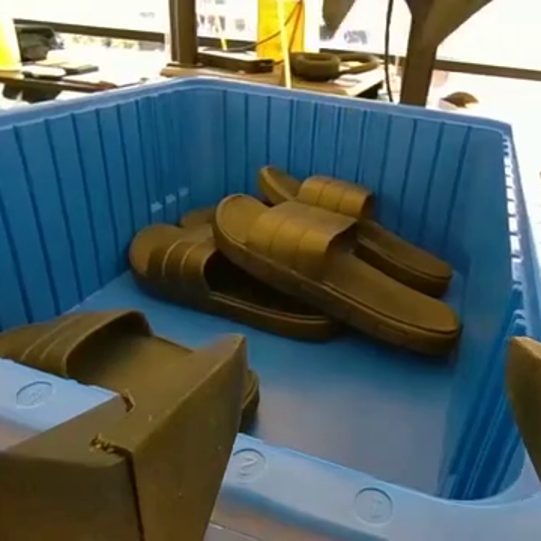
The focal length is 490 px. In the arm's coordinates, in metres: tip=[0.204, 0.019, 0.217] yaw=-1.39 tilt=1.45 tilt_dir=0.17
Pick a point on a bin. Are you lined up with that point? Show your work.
Bin: pixel (3, 200)
Where the gripper would land, going straight down: (359, 469)
Error right in the picture ≈ -0.247 m
Error up in the picture ≈ 0.250 m
Picture right, in the arm's axes = (cos(yaw), sin(yaw)) = (cos(-1.39), sin(-1.39)) = (0.180, -0.984)
Picture up, in the arm's axes = (-sin(yaw), cos(yaw)) = (0.984, 0.180)
Move = error right × picture right + error up × picture up = -0.247 × (0.180, -0.984) + 0.250 × (0.984, 0.180) = (0.202, 0.288) m
Goal = tip + move = (0.204, 0.019) + (0.202, 0.288) = (0.406, 0.307) m
Distance to move = √(0.202² + 0.288²) = 0.352 m
Lined up (within 0.02 m)? 0.352 ≥ 0.02, so no
